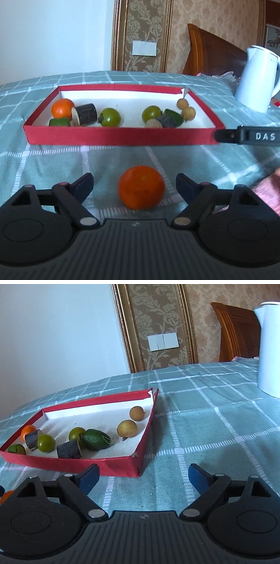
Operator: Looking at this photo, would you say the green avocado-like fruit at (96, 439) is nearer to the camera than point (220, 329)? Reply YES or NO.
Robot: YES.
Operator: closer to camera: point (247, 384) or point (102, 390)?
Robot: Point (247, 384).
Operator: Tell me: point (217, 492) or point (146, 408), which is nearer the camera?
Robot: Point (217, 492).
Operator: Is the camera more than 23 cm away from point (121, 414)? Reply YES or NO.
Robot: YES.
